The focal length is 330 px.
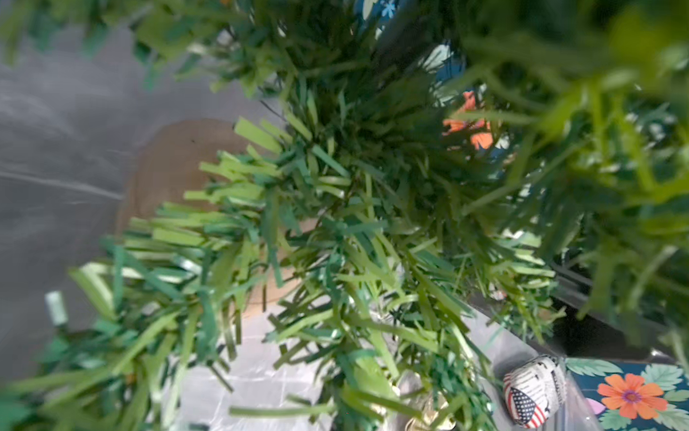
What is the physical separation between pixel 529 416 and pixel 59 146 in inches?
18.73

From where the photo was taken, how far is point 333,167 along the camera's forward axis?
98 mm

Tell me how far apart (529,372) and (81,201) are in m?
0.459

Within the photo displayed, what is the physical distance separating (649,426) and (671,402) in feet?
0.200

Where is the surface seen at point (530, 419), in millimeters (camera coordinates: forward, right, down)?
(352, 216, 222)

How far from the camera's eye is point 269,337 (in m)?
0.095

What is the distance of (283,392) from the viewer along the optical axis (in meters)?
0.209

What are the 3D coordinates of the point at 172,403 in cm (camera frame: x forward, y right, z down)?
(7.5, -4.0, 4.1)

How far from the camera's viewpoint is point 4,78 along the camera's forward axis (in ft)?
0.622

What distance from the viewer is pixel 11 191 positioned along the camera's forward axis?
6.61 inches

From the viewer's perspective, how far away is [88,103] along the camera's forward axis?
21.3cm

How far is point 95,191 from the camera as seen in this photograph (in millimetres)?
193

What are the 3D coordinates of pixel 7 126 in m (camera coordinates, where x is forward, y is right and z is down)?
(0.180, -0.172, -0.042)

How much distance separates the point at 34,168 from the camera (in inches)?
7.04

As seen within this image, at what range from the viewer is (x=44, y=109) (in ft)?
0.641
